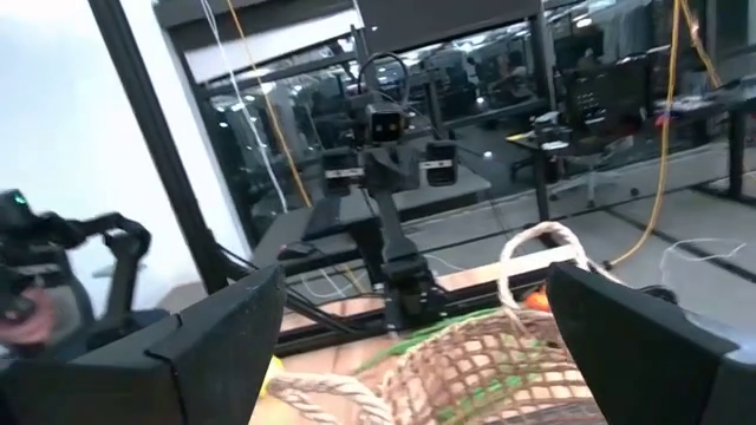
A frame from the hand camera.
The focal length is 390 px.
end effector approach distance the basket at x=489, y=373:
26.4 centimeters
the basket in-plane gripper correction:
right 11.2 centimeters; down 28.3 centimeters
